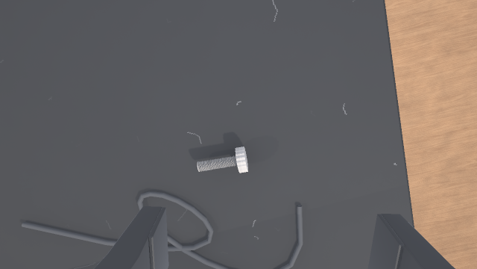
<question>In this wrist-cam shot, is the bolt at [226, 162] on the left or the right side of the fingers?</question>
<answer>left</answer>
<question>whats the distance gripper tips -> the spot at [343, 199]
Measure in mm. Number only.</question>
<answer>173</answer>
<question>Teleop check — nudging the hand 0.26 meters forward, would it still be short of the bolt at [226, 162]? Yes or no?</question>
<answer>no</answer>
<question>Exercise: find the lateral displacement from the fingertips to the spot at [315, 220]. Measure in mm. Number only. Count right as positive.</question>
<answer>51</answer>
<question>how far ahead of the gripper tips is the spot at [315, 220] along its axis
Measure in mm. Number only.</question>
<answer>143</answer>
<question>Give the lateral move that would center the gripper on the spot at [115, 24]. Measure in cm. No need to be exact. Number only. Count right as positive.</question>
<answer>-10</answer>
